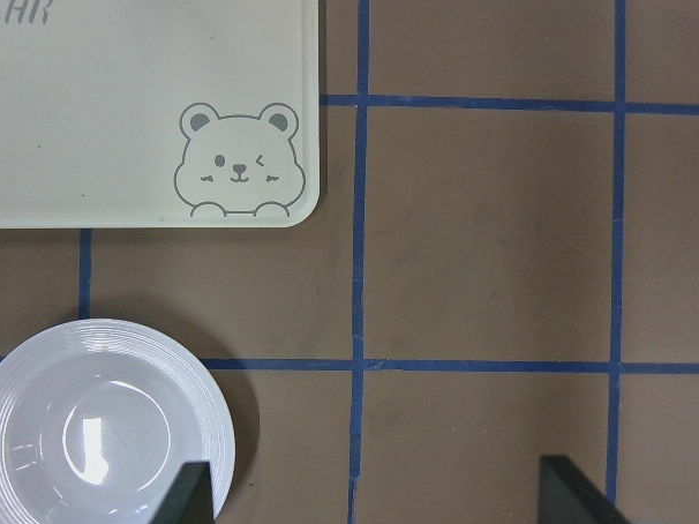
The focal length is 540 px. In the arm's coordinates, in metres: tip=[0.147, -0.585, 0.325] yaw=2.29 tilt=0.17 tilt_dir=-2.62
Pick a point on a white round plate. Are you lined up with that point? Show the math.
White round plate: pixel (90, 418)
Going straight down, the gripper lands at: (335, 359)
Gap right in the picture ≈ -0.219 m
Gap up in the picture ≈ -0.046 m
Picture right, in the arm's axes = (cos(yaw), sin(yaw)) = (cos(2.29), sin(2.29)) = (-0.659, 0.752)
Picture up, in the arm's axes = (-sin(yaw), cos(yaw)) = (-0.752, -0.659)
Move = gap right × picture right + gap up × picture up = -0.219 × (-0.659, 0.752) + (-0.046) × (-0.752, -0.659) = (0.179, -0.134) m
New position = tip + move = (0.147, -0.585) + (0.179, -0.134) = (0.326, -0.719) m
Length of the move = √(0.179² + (-0.134)²) = 0.224 m
Lined up (within 0.02 m)? 0.224 ≥ 0.02, so no
